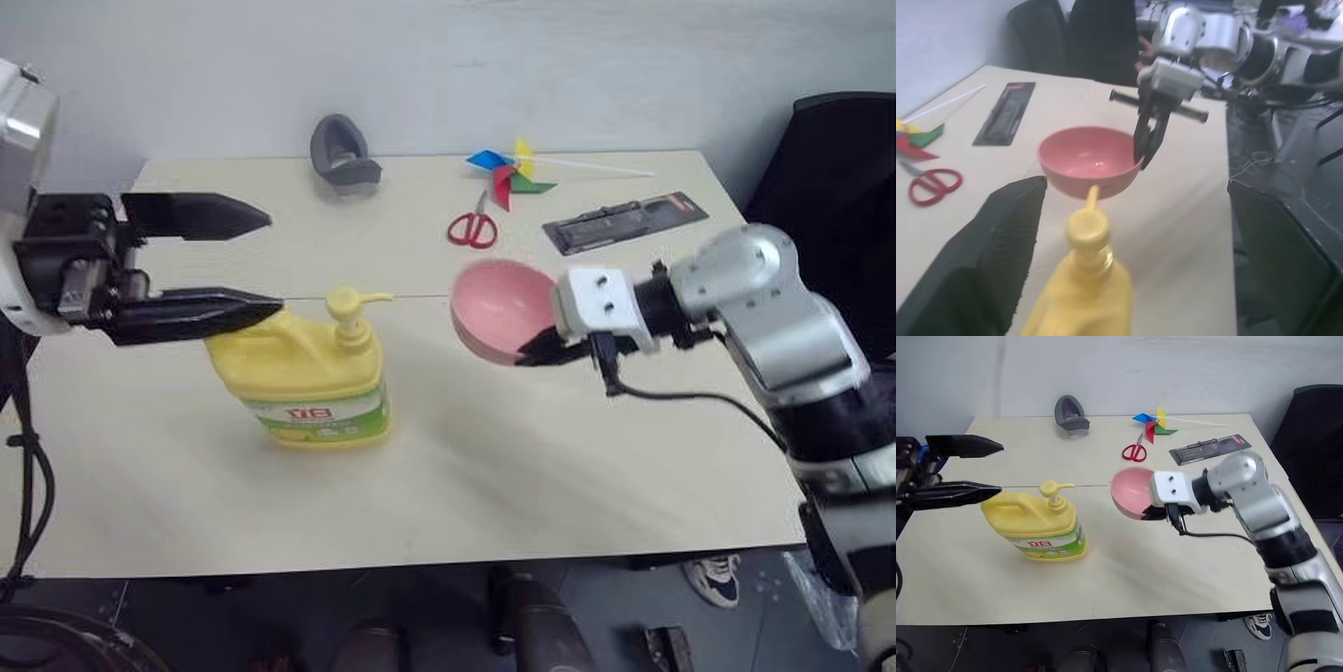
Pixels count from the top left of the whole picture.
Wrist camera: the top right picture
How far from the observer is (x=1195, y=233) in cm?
41.4

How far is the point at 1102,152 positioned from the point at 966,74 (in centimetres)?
64.6

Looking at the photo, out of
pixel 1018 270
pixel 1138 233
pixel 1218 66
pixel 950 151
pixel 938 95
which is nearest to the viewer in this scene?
pixel 1018 270

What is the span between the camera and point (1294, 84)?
36.2cm

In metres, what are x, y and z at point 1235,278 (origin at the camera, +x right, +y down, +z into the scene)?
(0.155, 0.146, 0.367)

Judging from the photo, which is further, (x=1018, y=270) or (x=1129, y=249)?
(x=1129, y=249)

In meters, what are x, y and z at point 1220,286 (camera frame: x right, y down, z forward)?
(0.129, 0.150, 0.350)

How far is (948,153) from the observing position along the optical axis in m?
0.537

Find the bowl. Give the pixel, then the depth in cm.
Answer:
(1088, 164), 35.0 cm

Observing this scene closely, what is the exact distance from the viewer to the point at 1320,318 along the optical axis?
0.060 metres

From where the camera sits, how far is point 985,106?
67.4 centimetres

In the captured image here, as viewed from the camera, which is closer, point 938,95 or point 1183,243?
point 1183,243

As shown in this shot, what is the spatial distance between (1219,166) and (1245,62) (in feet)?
0.749

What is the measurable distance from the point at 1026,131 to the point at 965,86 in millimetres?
306

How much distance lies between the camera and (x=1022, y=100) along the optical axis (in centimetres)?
69.7

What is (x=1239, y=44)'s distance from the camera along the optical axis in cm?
32.3

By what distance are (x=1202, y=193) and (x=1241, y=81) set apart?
0.636 ft

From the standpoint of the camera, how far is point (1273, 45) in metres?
0.342
